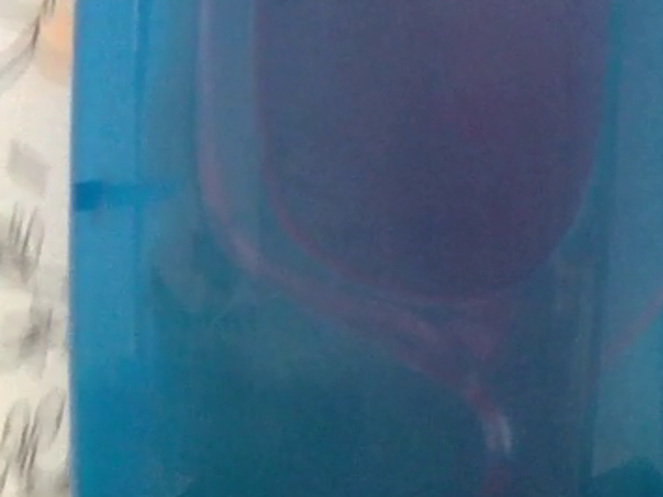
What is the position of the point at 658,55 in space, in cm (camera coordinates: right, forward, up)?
(2.7, 6.4, 1.6)

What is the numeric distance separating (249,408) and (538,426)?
2.4 centimetres

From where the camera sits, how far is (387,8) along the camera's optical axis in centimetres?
6.7

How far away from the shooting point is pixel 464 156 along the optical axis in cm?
6.6

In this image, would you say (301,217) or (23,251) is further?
(23,251)

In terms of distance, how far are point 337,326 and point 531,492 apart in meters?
0.021

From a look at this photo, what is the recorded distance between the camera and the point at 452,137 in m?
0.067

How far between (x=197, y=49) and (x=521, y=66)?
0.089ft

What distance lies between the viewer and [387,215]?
6.7cm

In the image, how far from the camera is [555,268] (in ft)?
0.215

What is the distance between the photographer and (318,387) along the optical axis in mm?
68

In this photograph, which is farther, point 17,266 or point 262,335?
point 17,266

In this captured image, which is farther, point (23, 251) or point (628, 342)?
point (23, 251)

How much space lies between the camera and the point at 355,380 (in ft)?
0.221

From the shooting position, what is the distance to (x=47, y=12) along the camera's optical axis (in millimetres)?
107

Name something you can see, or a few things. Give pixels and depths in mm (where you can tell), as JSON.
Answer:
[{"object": "sunglasses", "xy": [423, 114], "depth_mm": 67}, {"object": "glossy blue case", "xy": [133, 340]}]

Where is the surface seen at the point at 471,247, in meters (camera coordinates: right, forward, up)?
(0.012, 0.066, 0.000)

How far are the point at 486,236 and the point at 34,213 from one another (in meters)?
0.065
